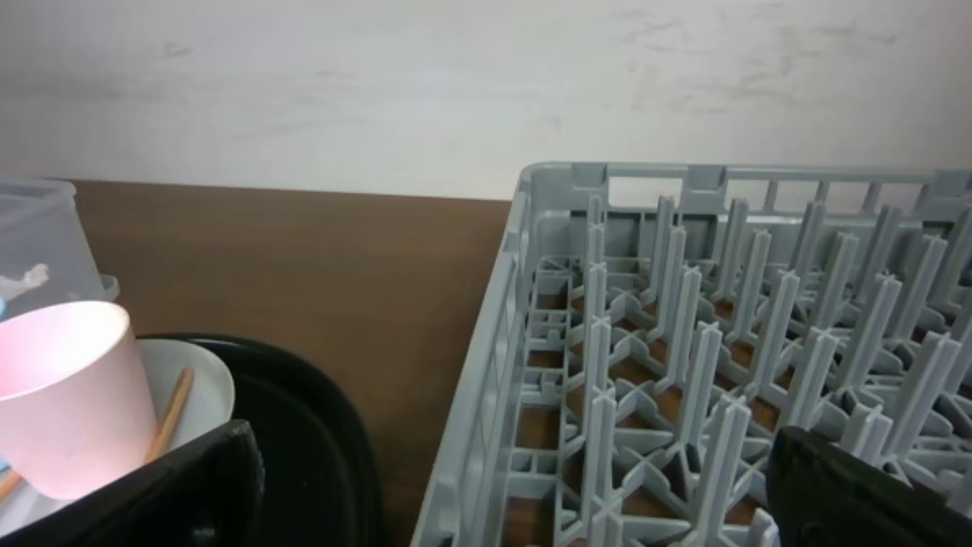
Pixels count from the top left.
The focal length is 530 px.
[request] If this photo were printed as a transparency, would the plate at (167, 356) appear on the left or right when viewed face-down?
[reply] Right.
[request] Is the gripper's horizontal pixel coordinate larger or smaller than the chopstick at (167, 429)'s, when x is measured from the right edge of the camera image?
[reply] Smaller.
